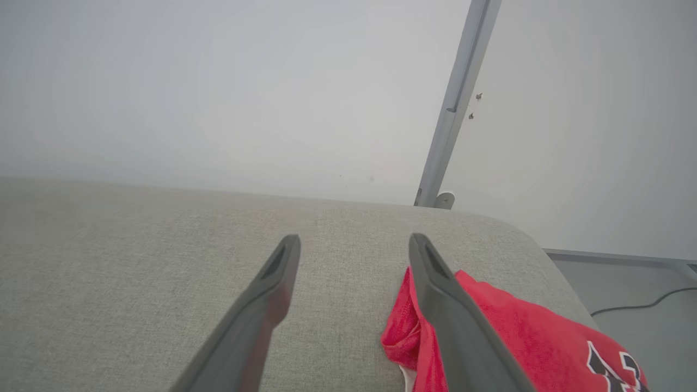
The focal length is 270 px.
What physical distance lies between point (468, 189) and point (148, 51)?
71.3 centimetres

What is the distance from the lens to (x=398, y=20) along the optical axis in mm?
421

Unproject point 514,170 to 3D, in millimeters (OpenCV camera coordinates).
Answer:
(400, -60, 634)

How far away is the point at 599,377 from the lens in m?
0.175

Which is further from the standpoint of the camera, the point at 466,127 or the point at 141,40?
the point at 466,127

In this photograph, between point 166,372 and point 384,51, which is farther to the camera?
point 384,51

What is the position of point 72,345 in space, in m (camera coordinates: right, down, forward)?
(-0.224, 0.122, 0.203)

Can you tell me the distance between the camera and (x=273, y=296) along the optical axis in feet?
0.259

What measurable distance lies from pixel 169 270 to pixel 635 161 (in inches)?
38.27

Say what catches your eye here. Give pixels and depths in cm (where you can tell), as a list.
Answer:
- garment (523, 337): 20.5 cm
- dark cable (642, 306)
- bar (454, 104): 55.0 cm

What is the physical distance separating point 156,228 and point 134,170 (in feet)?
1.127

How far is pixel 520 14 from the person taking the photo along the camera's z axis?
1.504 ft

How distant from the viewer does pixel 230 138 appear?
0.528m

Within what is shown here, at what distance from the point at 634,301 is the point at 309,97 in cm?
91.2

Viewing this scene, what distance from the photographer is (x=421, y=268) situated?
0.087 meters

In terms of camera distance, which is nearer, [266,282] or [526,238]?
[266,282]

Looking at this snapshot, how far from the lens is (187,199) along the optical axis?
38.3 centimetres

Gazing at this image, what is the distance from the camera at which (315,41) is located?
0.436m
